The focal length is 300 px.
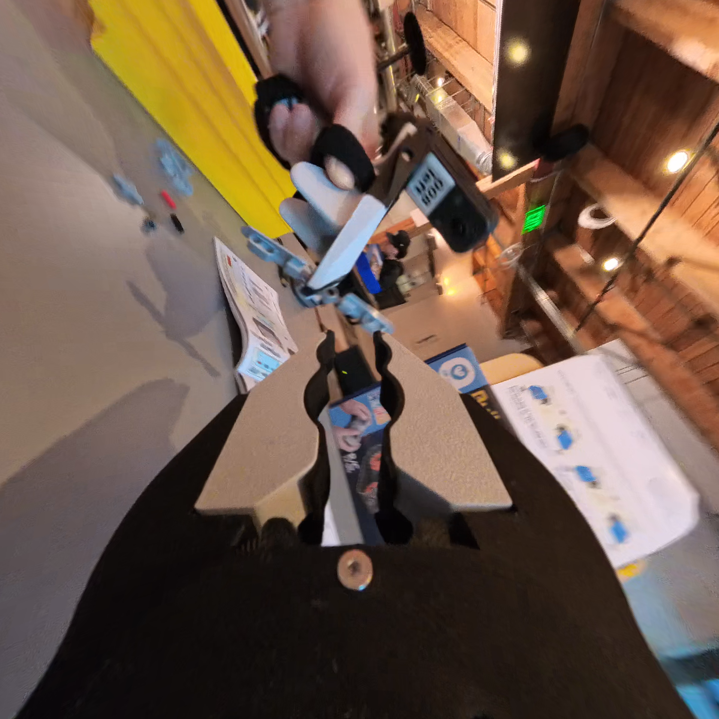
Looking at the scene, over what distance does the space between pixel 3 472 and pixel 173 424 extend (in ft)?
0.259

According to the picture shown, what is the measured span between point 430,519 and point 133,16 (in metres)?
0.439

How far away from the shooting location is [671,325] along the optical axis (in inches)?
128.23

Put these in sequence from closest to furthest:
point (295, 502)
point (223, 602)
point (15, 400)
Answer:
1. point (223, 602)
2. point (295, 502)
3. point (15, 400)

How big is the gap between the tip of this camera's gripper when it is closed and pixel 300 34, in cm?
18.3

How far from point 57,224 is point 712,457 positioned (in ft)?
17.844

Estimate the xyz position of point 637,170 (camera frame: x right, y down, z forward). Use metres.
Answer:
(2.656, -1.801, 2.881)

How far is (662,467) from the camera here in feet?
1.579

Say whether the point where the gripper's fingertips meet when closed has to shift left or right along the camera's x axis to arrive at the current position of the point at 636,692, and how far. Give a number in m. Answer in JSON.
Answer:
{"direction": "right", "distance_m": 0.038}

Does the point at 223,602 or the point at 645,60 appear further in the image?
the point at 645,60

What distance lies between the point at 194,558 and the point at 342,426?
386 millimetres

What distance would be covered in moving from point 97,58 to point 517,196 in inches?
218.05

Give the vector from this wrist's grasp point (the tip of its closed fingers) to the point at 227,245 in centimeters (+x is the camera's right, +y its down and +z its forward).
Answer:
(-16.2, -12.9, 22.2)

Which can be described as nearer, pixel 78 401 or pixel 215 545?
pixel 215 545

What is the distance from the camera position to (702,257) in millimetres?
2509

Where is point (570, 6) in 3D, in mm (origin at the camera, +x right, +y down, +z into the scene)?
(1545, -2577, 2205)

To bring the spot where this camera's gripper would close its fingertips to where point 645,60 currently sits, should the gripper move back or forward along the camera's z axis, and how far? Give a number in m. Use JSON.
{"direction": "forward", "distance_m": 2.262}

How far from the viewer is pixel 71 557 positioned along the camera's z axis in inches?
4.72

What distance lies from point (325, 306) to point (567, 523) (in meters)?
0.723

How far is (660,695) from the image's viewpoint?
0.041m

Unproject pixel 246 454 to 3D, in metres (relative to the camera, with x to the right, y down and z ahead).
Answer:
(-0.028, 0.024, 0.075)

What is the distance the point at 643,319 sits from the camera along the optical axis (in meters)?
3.593

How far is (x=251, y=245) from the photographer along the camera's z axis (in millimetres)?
161

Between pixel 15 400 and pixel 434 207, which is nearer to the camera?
pixel 15 400

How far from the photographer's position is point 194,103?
0.323 metres

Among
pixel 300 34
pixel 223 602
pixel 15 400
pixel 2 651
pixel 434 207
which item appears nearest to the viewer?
pixel 223 602

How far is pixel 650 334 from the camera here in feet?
11.556
